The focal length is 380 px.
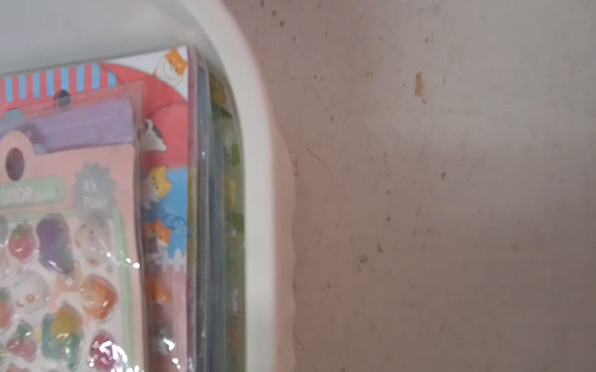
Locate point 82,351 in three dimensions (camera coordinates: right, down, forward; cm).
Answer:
(-6.9, 4.9, 11.2)

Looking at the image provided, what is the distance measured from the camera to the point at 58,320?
115 millimetres

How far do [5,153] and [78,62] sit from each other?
0.129 feet

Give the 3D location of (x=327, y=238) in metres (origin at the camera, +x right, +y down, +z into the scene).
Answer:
(0.010, 0.018, 0.135)

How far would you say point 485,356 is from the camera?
119 millimetres

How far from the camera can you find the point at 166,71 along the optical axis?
0.390ft

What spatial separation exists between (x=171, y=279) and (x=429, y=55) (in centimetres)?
10.6

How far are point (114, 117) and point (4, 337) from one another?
0.083 m

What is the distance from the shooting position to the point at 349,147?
0.136m

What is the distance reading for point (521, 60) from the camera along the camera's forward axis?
12.7 cm

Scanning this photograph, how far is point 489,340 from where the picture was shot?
12.0 centimetres

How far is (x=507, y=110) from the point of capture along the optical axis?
0.414 feet

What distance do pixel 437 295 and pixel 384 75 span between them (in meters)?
0.070

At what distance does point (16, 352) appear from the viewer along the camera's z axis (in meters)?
0.119

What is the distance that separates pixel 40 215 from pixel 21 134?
0.092ft

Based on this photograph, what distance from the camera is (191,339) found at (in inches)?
4.28

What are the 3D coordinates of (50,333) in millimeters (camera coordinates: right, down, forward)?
(-82, 46, 115)

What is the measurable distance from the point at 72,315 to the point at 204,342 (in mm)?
45
